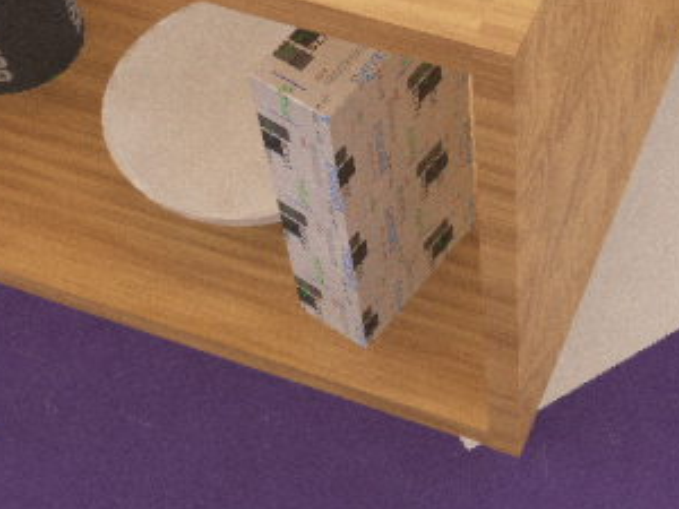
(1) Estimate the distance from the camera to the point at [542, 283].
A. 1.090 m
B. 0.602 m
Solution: B.
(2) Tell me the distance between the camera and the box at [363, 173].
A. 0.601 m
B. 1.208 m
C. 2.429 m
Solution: A.
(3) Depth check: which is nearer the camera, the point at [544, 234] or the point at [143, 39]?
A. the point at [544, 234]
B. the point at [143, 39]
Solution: A.
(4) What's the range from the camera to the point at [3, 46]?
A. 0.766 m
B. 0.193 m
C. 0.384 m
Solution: A.
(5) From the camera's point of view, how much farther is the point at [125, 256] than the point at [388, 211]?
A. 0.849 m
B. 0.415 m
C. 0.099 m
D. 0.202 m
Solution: C.
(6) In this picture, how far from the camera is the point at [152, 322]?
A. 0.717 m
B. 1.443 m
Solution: A.
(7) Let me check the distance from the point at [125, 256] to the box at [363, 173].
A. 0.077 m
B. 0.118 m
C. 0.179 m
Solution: C.
